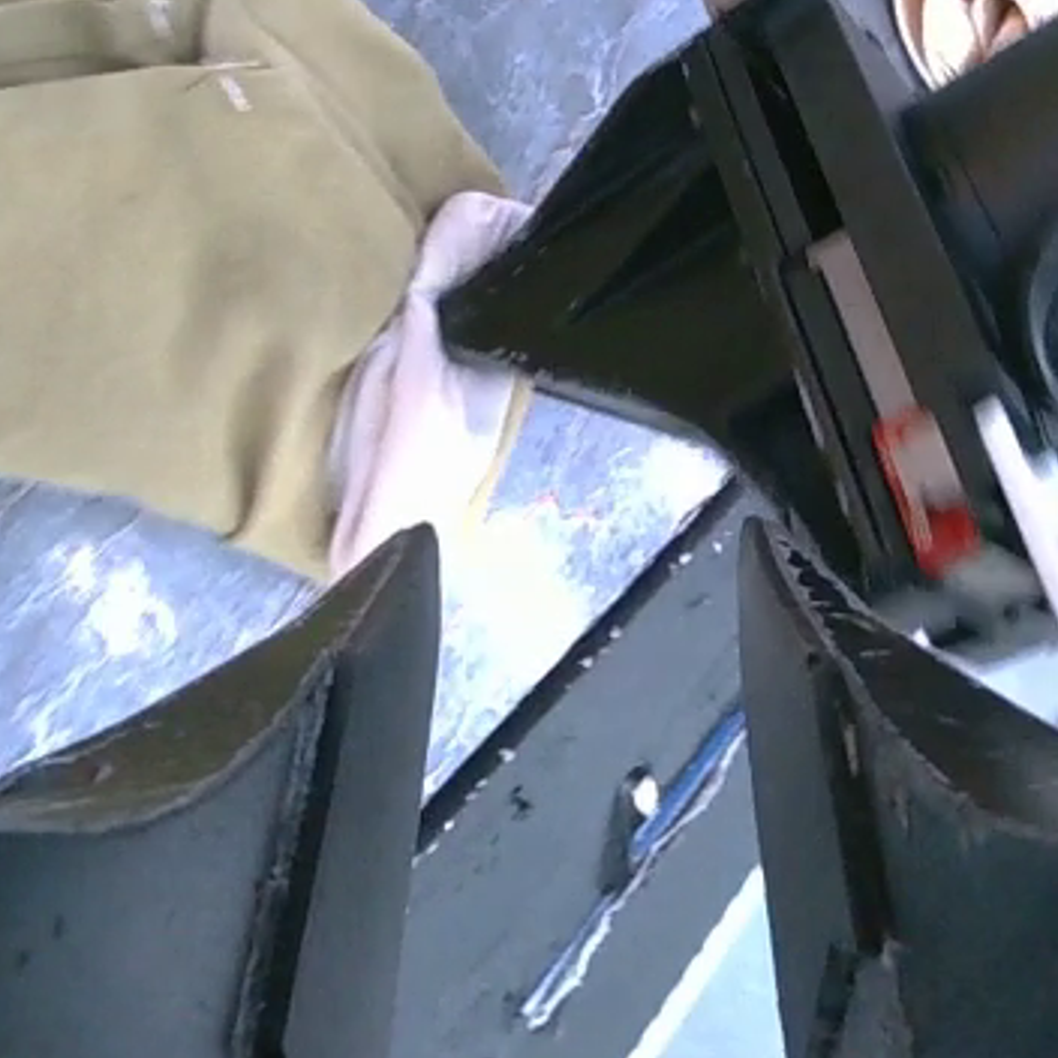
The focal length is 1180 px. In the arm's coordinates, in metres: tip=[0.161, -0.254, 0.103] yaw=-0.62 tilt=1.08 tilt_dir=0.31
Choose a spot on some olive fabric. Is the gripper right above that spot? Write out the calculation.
Olive fabric: at (31, 172)
Where the gripper would land: (217, 480)
Error right in the image ≈ -0.032 m
Error up in the image ≈ 0.052 m
Image right, in the arm's axes = (cos(yaw), sin(yaw)) = (cos(-0.62), sin(-0.62)) = (0.814, -0.581)
Image up, in the arm's axes = (-sin(yaw), cos(yaw)) = (0.581, 0.814)
Move = error right × image right + error up × image up = -0.032 × (0.814, -0.581) + 0.052 × (0.581, 0.814) = (0.004, 0.061) m
Target = tip + move = (0.161, -0.254) + (0.004, 0.061) = (0.165, -0.193) m
Distance to move = √(0.004² + 0.061²) = 0.061 m
Lined up (within 0.02 m)? 0.061 ≥ 0.02, so no
